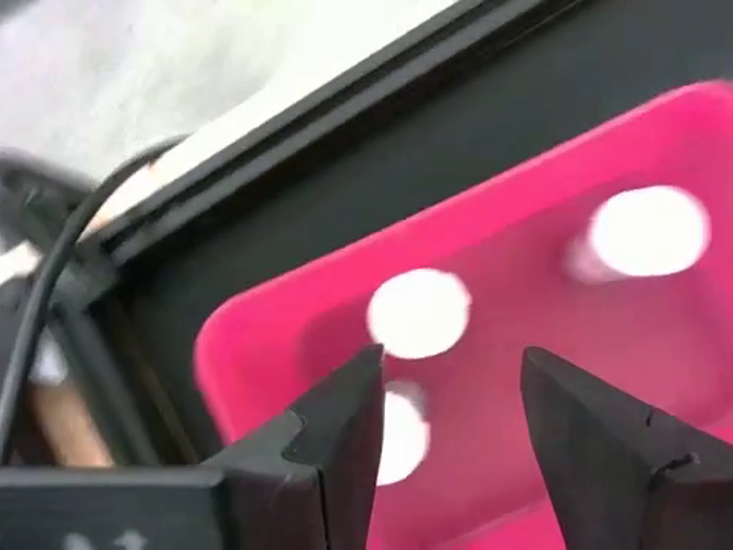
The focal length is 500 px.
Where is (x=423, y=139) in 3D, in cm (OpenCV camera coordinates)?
(2.6, -6.1, 22.1)

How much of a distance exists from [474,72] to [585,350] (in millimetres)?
131

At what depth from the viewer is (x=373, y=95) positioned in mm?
213

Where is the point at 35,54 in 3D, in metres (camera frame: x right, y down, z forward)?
(-0.778, -0.522, 1.238)

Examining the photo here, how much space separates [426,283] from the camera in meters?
0.15

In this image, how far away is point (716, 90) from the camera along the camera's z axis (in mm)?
135

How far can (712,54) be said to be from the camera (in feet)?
0.66

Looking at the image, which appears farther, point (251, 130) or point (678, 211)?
point (251, 130)

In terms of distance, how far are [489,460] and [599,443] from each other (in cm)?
14.6

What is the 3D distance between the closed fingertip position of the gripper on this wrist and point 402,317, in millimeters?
45

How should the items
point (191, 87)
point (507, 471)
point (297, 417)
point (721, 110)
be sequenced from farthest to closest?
point (191, 87) → point (507, 471) → point (721, 110) → point (297, 417)

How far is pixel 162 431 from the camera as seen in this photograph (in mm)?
221

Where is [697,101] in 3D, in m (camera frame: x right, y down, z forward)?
(0.099, -0.052, 0.139)

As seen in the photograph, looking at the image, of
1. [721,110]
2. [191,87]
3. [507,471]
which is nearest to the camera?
[721,110]

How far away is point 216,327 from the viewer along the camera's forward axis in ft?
0.53

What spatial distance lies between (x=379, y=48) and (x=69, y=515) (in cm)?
21.3

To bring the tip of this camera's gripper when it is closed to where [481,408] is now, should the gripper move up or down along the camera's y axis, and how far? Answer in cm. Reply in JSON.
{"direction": "down", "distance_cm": 3.7}

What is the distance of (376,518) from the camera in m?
0.21

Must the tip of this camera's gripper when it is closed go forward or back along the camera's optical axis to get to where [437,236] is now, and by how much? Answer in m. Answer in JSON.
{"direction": "forward", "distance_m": 0.059}

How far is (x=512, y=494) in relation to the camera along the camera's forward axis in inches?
7.89

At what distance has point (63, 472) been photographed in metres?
0.04

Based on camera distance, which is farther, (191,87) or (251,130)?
(191,87)

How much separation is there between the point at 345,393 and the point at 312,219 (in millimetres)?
155

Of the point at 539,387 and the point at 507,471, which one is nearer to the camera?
the point at 539,387

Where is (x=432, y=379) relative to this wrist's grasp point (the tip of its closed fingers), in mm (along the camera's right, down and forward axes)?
(9, 25, 103)

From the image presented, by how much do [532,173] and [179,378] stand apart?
0.581ft

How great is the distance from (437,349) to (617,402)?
0.08m
